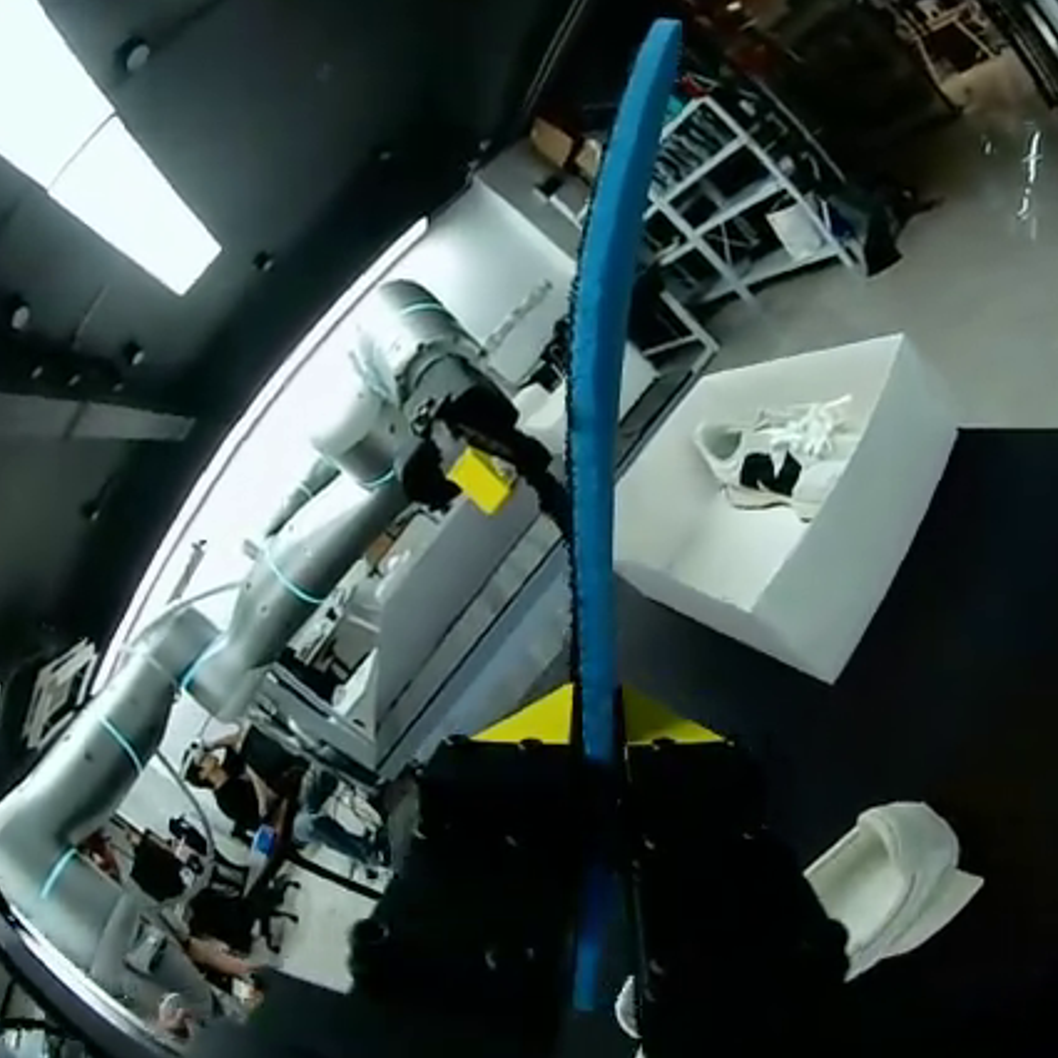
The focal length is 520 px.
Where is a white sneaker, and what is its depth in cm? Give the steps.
Location: (787, 456)
Edges: (771, 408), (786, 504)
Size in the image = √((786 - 771)² + (504 - 408)²) = 97 px
Physical size ≈ 11.8 cm
Distance = focal length × physical size / size in the image = 520 × 11.8 / 97 = 63.3 cm
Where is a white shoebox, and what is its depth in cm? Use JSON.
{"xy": [792, 586], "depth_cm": 37.5}
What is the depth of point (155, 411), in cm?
290.6
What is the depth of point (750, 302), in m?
3.755
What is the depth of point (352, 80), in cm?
249.5
